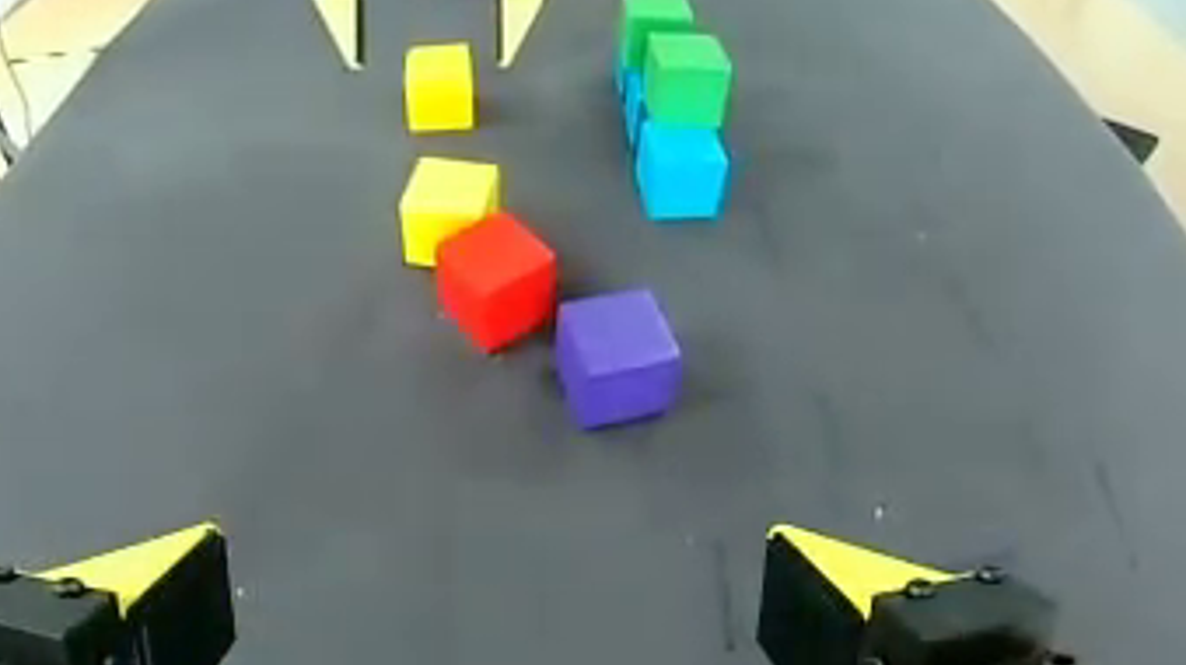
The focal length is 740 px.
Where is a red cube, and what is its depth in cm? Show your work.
Position in the image: (495, 267)
Edges: (472, 228), (525, 335)
Size in pixels = sqrt((525 - 472)^2 + (335 - 228)^2) = 119 px
Real size: about 4.0 cm
Distance = focal length * real size / size in pixels = 740 * 4.0 / 119 = 24.9 cm
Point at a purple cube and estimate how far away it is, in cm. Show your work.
Position in the image: (613, 341)
Edges: (605, 295), (631, 422)
Size in pixels = sqrt((631 - 605)^2 + (422 - 295)^2) = 130 px
Real size: about 4.0 cm
Distance = focal length * real size / size in pixels = 740 * 4.0 / 130 = 22.8 cm
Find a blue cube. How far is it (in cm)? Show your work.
Position in the image: (683, 166)
Edges: (638, 169), (729, 169)
Size in pixels = 729 - 638 = 91 px
Real size: about 3.7 cm
Distance = focal length * real size / size in pixels = 740 * 3.7 / 91 = 30.1 cm
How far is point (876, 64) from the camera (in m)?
0.406
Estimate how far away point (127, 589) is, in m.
0.077
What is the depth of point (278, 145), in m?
0.338
